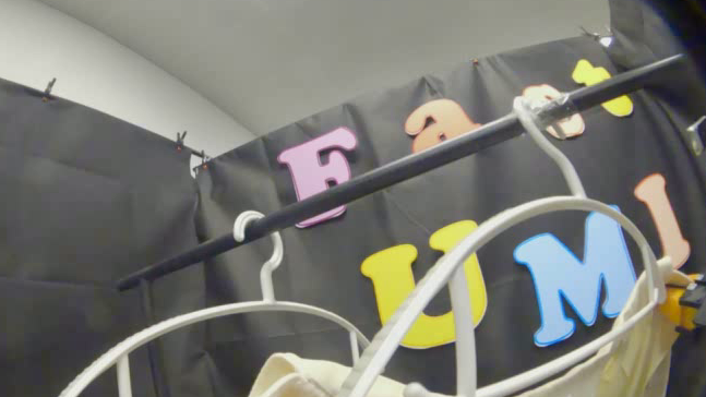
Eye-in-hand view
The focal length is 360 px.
The camera is separated from the black rail at (391,171) by 10.9 inches.
In this image, the depth of the surface at (336,255) is roughly 39.5 inches.
The depth at the surface at (238,333) is 35.6 inches.
The depth at the surface at (69,291) is 22.2 inches.
The range from the camera to the surface at (249,176) is 49.2 inches.
The surface at (249,355) sits 34.3 inches from the camera.
